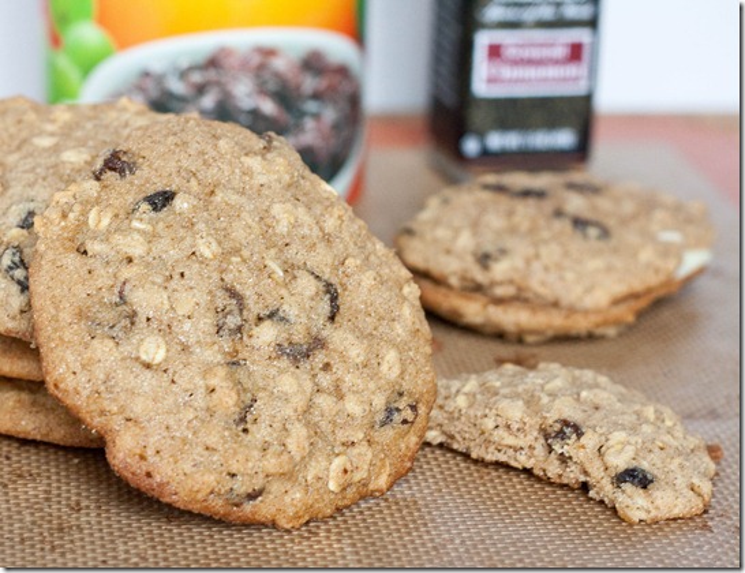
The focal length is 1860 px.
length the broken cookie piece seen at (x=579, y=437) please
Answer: About 63 millimeters.
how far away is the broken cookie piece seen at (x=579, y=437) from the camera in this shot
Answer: About 407 millimeters.
